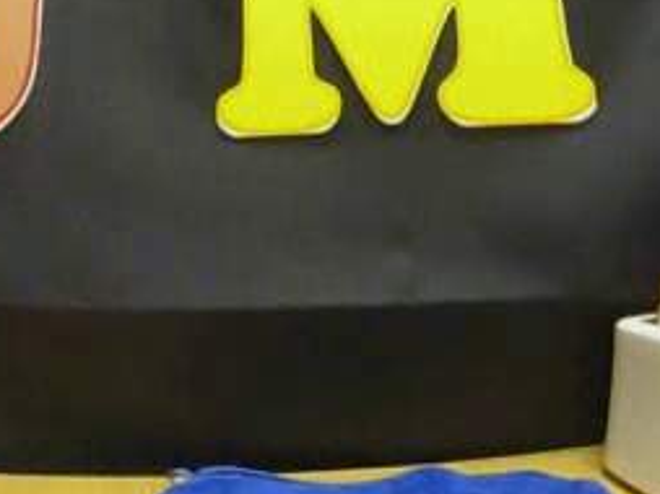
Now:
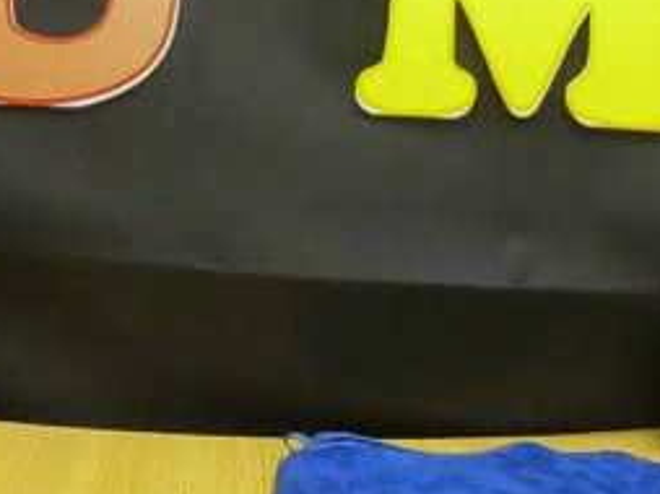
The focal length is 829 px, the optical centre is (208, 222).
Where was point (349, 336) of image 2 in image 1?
[232, 366]
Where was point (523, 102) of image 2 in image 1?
[392, 108]
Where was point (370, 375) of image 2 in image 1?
[272, 409]
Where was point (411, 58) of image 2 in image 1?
[270, 75]
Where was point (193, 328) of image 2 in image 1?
[75, 367]
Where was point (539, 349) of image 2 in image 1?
[440, 367]
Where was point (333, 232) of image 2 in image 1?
[204, 260]
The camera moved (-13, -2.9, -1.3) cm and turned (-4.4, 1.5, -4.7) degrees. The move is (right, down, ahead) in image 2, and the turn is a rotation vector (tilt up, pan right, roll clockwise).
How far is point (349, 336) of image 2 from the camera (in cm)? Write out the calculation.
In image 1: (232, 366)
Lens distortion: too large to triangulate
Depth by eye: about 71.2 cm
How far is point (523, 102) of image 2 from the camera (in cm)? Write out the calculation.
In image 1: (392, 108)
Lens distortion: too large to triangulate
Depth by eye: about 69.0 cm
